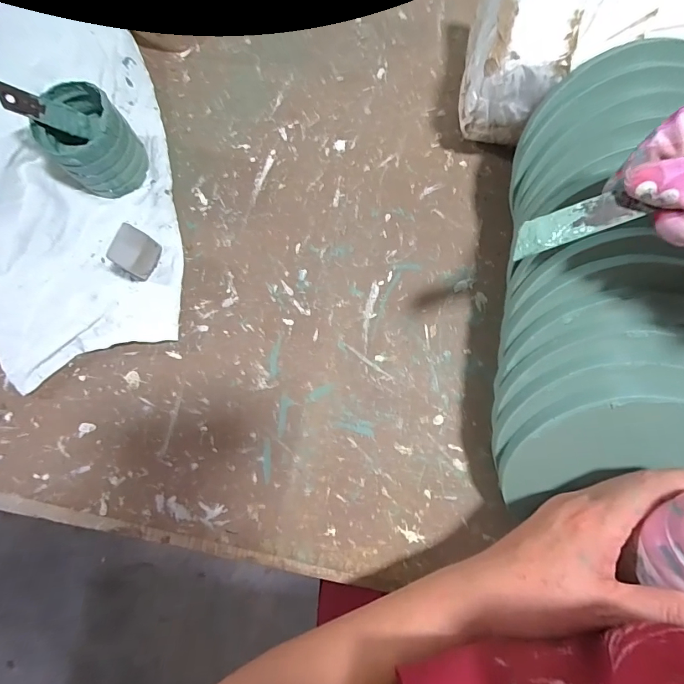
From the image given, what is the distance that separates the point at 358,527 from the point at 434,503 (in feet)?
0.209

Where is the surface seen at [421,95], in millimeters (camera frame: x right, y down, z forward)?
(75, -232, 391)

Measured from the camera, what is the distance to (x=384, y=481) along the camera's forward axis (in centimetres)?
33.5

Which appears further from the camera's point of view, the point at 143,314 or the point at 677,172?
the point at 143,314

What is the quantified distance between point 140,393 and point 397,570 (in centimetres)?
25.1

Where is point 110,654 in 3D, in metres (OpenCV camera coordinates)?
(-0.651, 0.879, 1.164)

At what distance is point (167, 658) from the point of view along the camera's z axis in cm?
121.3

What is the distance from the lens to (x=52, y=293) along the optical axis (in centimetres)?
34.4

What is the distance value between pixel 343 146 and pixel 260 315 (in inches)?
6.87

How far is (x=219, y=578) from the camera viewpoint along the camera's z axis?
1238 millimetres

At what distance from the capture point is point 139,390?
34.6cm

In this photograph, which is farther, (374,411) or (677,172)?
(374,411)

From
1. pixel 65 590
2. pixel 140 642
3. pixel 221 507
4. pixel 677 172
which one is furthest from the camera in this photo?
pixel 65 590

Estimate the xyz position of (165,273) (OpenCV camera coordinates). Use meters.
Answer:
(-0.154, -0.060, 0.361)

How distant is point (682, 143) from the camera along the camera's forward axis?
0.197 meters

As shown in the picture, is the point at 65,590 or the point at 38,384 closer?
the point at 38,384

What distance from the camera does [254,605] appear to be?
4.115ft

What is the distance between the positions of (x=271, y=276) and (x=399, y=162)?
0.518 feet

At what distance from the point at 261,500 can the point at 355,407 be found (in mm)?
106

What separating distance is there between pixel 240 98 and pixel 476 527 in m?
0.431

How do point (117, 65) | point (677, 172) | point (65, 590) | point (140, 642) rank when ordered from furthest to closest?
point (65, 590) > point (140, 642) > point (117, 65) > point (677, 172)

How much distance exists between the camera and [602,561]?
22.7 cm

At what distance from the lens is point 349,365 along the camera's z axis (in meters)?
0.350
